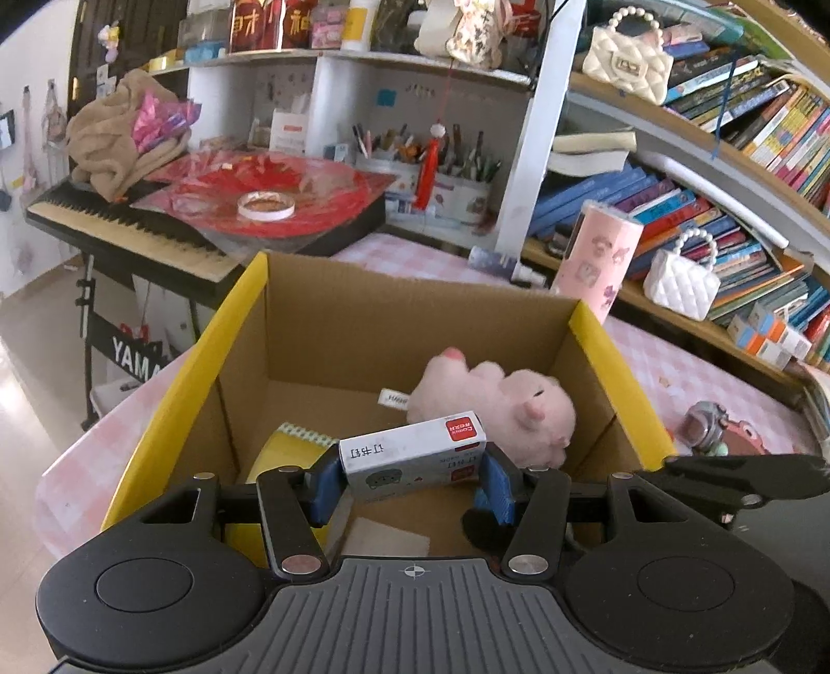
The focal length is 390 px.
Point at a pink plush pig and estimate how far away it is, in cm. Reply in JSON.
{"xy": [525, 412], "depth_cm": 21.1}
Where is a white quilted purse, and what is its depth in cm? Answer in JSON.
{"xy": [678, 284], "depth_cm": 49.4}
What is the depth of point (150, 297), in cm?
107.3
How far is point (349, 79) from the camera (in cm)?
63.8
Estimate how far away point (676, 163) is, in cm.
42.2
